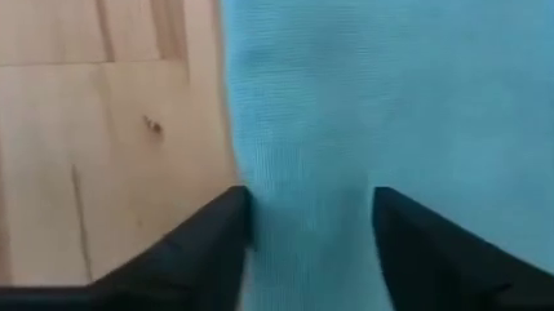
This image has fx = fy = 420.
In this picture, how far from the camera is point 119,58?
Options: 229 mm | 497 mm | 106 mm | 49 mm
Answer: 106 mm
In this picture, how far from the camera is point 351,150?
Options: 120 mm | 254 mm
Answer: 120 mm
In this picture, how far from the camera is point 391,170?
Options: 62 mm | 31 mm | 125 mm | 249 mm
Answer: 125 mm
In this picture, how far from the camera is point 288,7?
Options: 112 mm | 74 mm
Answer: 112 mm
